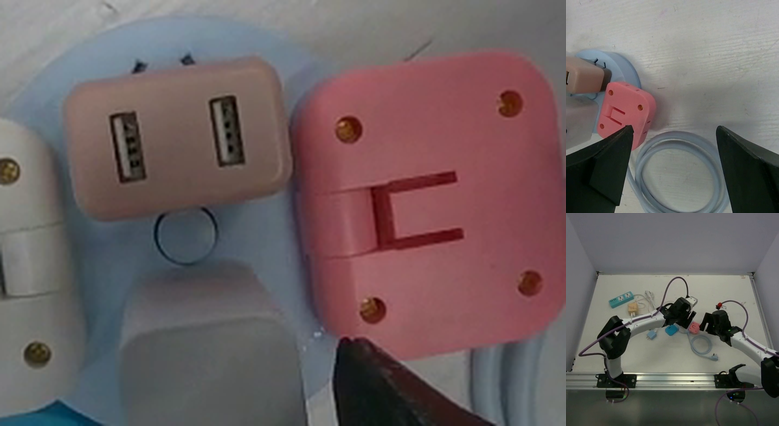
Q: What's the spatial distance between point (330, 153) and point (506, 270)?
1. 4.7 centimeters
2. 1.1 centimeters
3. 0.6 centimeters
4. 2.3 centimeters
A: 1
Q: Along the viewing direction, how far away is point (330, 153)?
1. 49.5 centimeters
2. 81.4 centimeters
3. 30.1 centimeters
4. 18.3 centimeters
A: 4
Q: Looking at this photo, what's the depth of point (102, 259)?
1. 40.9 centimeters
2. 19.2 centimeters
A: 2
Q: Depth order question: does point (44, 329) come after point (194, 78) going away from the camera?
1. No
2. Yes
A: 2
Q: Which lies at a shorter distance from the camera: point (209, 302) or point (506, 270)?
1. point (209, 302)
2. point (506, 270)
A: 1
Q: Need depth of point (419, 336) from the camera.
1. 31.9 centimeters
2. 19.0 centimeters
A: 2
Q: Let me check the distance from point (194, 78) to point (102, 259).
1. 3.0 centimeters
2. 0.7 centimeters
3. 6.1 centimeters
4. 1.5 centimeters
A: 3
